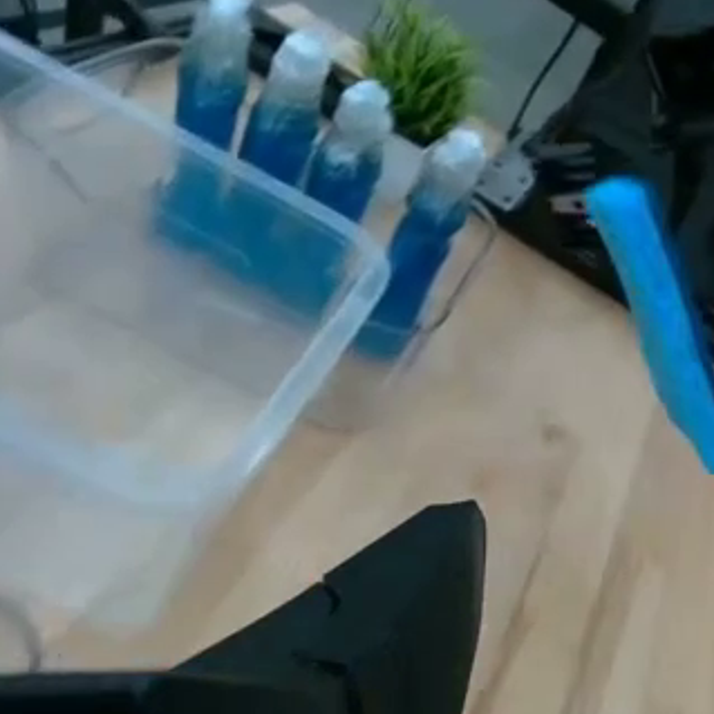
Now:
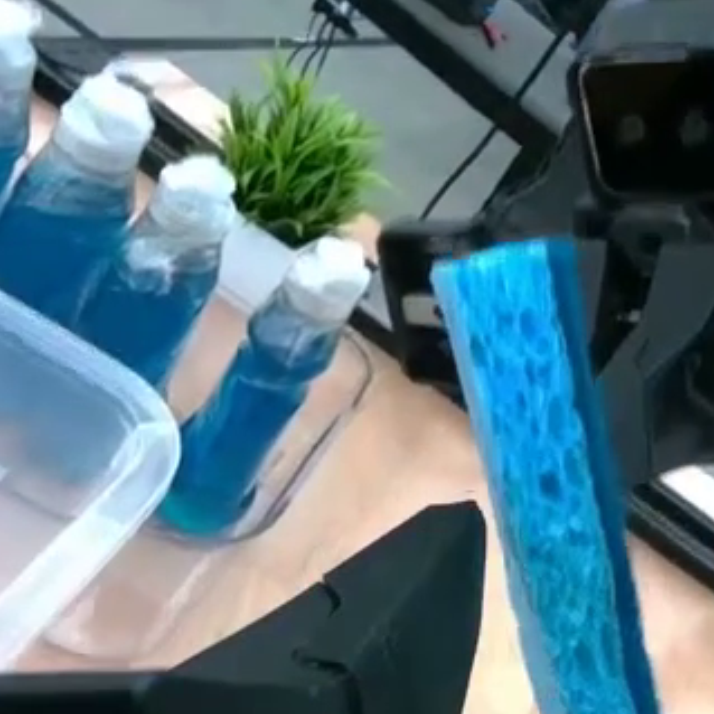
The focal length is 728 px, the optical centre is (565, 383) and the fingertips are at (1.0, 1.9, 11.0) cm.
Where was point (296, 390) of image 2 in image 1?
[444, 243]
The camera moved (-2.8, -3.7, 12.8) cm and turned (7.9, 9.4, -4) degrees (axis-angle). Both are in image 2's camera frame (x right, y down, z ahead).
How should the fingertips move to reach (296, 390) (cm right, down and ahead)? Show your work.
In image 1: (444, 243)
Lens distortion: small
With the camera's turn undone = (444, 243) rotated by (-7.9, -9.4, 4) degrees = (327, 329)
Disparity in y = 329 − 390 = -61 px
Pixels from centre = 329 − 383 = -54 px
Depth = (focal length × move down − pixels from centre × move ahead) ÷ disparity = (728 × (-3.7) − (-54) × 12.8) ÷ (-61) = (-2693.6 − (-691.2)) ÷ (-61) = -2002.4 ÷ (-61) = 32.8 cm
Right of the camera = (x − centre x) × depth ÷ focal length = (296 − 565) × 32.8 ÷ 728 = -12.1 cm
Down from the camera = (y − centre y) × depth ÷ focal length = (390 − 383) × 32.8 ÷ 728 = 0.3 cm
From the fingertips = (right, down, depth) − fingertips = (-12.1, 0.3, 32.8) − (1.0, 1.9, 11.0) = (-13.1, -1.6, 21.8) cm
Would the fingertips close on that exact spot? no
